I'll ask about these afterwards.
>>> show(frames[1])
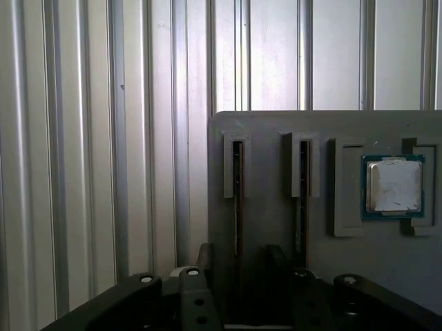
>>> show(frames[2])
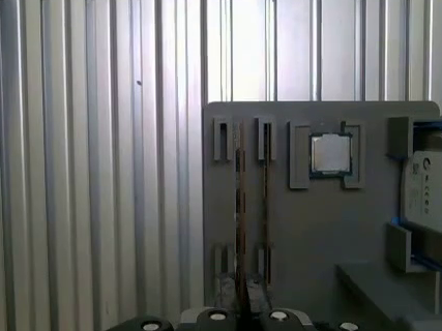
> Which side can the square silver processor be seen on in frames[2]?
right
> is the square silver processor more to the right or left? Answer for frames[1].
right
